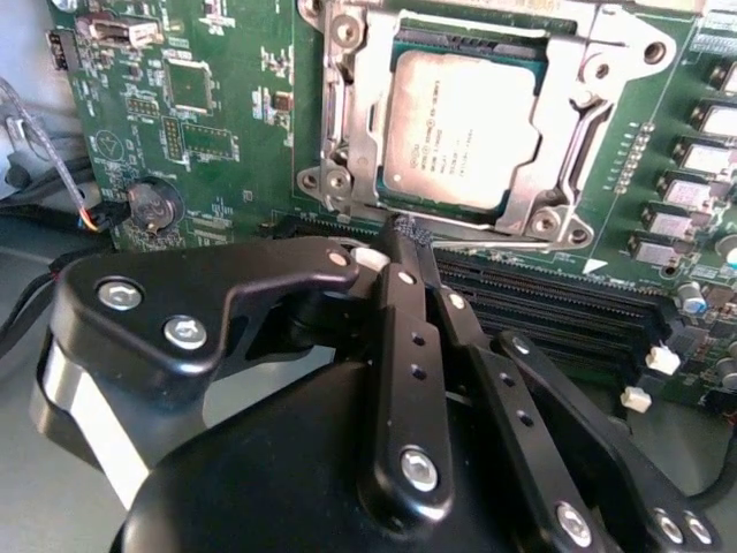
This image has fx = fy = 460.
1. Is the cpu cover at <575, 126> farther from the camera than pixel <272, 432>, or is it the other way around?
The cpu cover at <575, 126> is the more distant one.
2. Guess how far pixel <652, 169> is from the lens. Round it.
13 centimeters or so.
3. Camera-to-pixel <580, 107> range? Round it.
About 13 centimeters from the camera.
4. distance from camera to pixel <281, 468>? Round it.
Around 6 centimeters.
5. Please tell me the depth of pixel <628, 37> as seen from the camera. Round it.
The camera is 12 centimeters from pixel <628, 37>.
